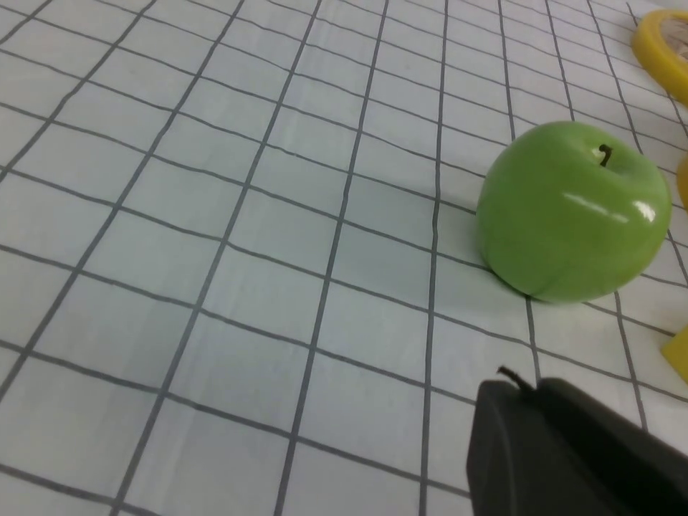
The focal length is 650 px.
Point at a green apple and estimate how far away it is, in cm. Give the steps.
Position in the image: (575, 203)
Edges: (525, 293), (614, 138)
Size in pixels = sqrt((614 - 525)**2 + (293 - 138)**2) = 179 px
Physical size ~ 7.6 cm
Distance = focal length * physical size / size in pixels = 650 * 7.6 / 179 = 27.6 cm
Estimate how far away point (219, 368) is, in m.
0.233
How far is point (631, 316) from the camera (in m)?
0.314
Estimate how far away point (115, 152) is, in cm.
29.5
